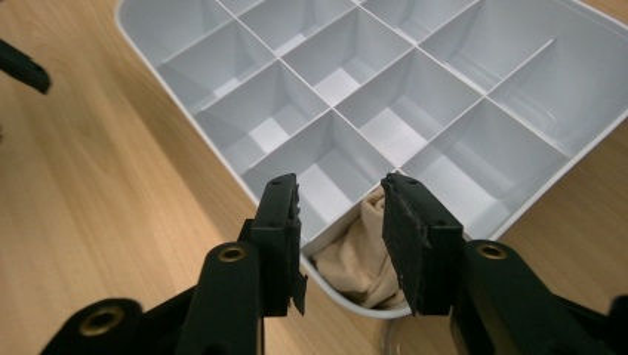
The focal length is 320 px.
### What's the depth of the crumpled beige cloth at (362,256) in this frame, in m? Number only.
0.201

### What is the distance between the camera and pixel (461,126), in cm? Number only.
22.7

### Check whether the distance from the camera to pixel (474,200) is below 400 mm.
Yes

